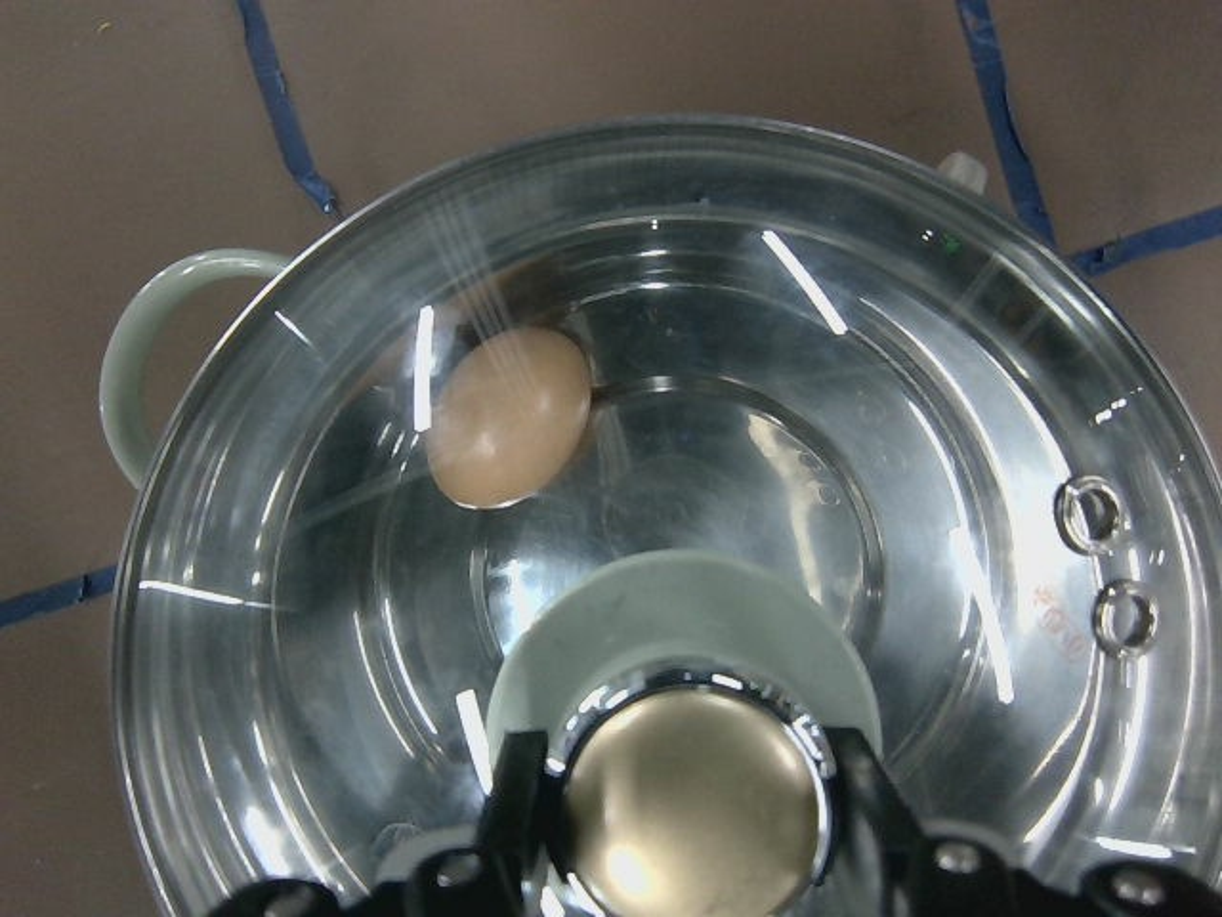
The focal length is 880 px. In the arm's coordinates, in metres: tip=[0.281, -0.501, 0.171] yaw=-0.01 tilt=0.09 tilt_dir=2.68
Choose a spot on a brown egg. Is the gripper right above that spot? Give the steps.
Brown egg: at (510, 411)
Where the gripper would land: (682, 784)
Gap right in the image ≈ -0.049 m
Gap up in the image ≈ 0.068 m
Image right, in the arm's axes = (cos(yaw), sin(yaw)) = (cos(-0.01), sin(-0.01)) = (1.000, -0.010)
Image up, in the arm's axes = (-sin(yaw), cos(yaw)) = (0.010, 1.000)
Move = gap right × image right + gap up × image up = -0.049 × (1.000, -0.010) + 0.068 × (0.010, 1.000) = (-0.048, 0.068) m
Goal = tip + move = (0.281, -0.501) + (-0.048, 0.068) = (0.233, -0.433) m
Distance to move = √((-0.048)² + 0.068²) = 0.083 m
Lined up (within 0.02 m)? 0.083 ≥ 0.02, so no
